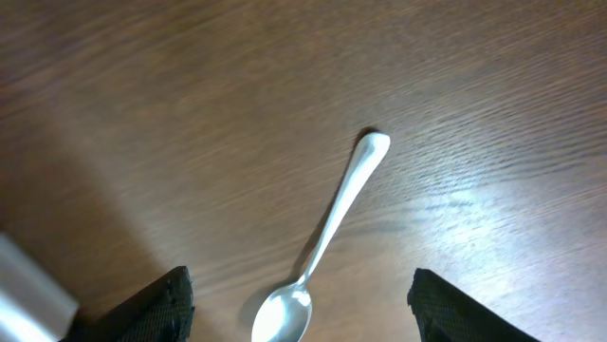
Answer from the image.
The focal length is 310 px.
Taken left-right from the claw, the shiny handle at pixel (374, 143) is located 4.5 cm right.
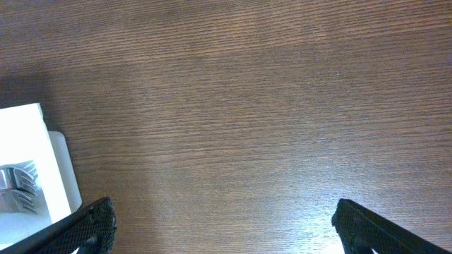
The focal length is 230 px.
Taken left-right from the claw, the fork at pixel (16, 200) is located 21.3 cm left.
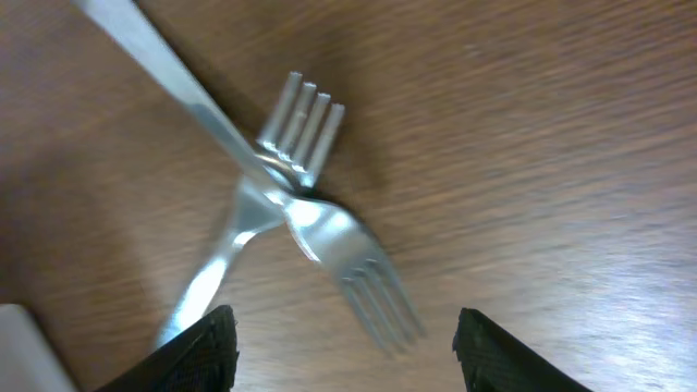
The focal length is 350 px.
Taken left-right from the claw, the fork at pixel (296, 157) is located 1.9 cm left.
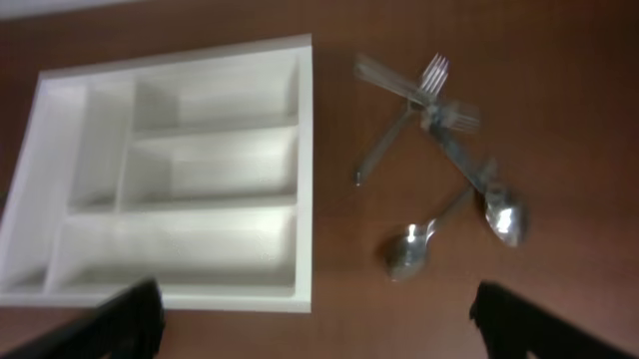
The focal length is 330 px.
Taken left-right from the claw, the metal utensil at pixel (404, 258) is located 10.3 cm right.
